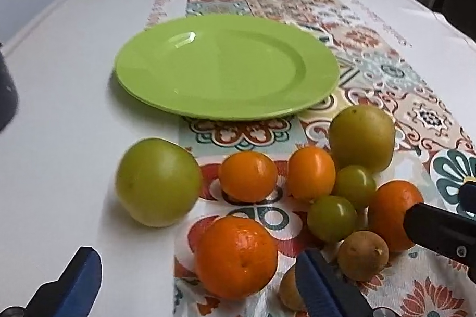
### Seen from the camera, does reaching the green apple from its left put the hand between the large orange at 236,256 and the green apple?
No

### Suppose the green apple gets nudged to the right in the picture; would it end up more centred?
Yes

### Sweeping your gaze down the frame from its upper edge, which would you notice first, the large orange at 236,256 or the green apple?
The green apple

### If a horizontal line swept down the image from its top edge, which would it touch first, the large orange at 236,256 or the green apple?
The green apple

